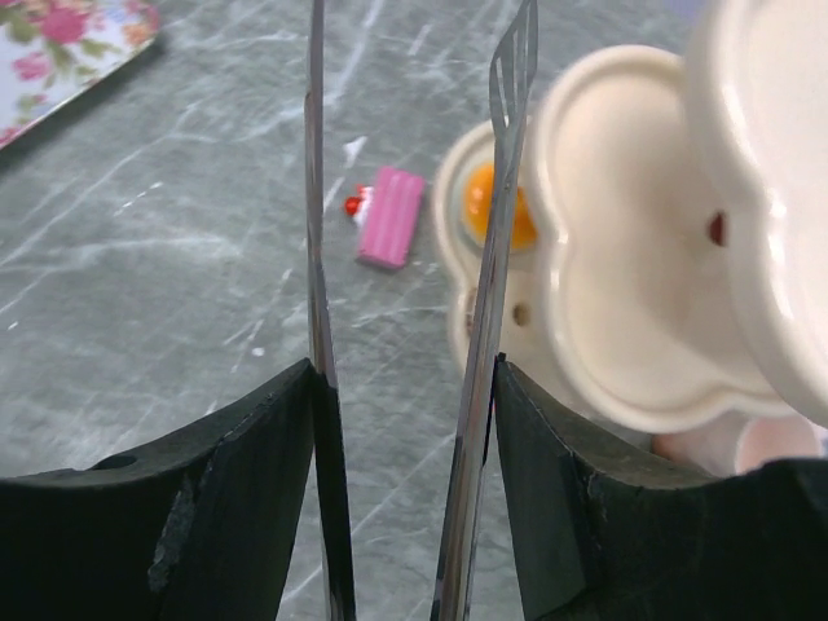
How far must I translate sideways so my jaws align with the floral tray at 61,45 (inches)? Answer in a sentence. It comes to 8.8 in left.
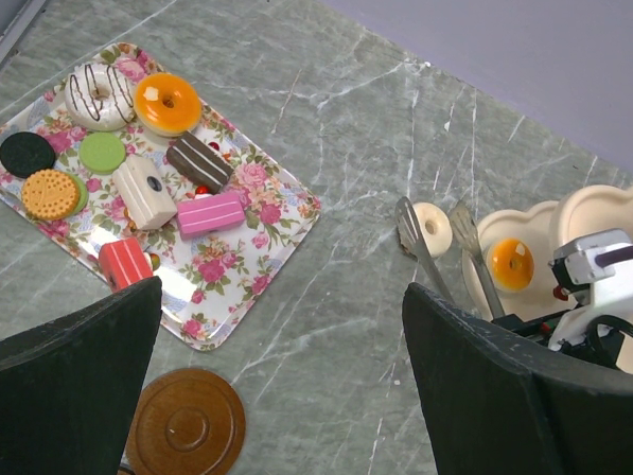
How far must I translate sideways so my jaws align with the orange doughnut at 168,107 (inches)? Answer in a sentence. It comes to 5.5 in left.
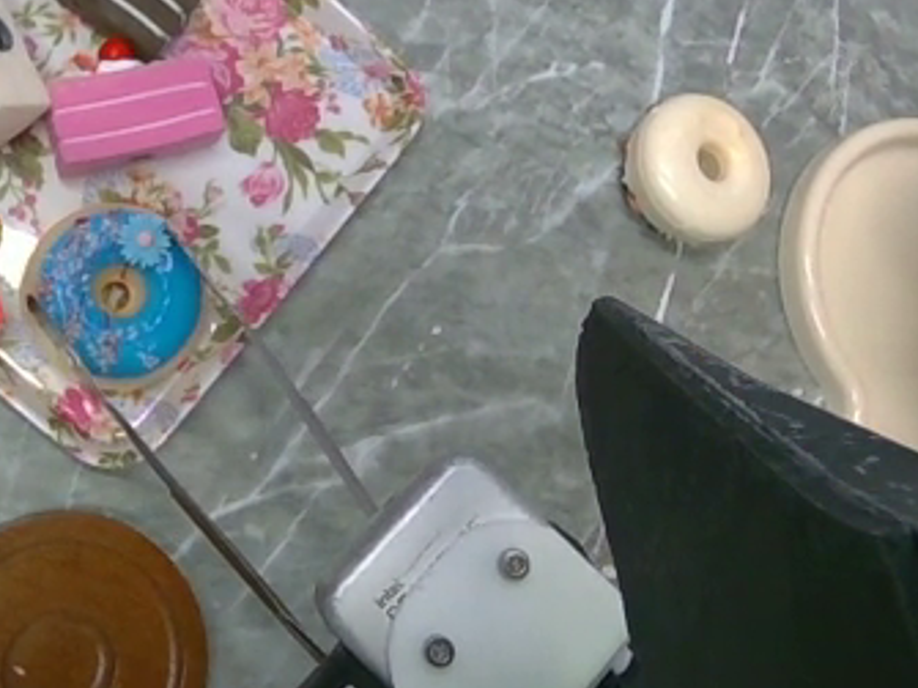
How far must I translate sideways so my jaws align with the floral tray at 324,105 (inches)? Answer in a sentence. It comes to 0.4 in right.
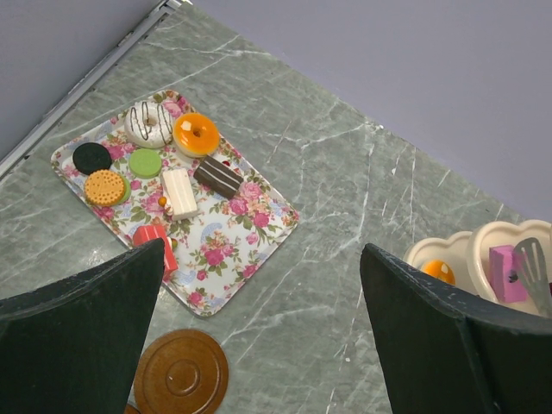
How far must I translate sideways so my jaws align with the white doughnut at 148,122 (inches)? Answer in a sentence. It comes to 7.2 in left.
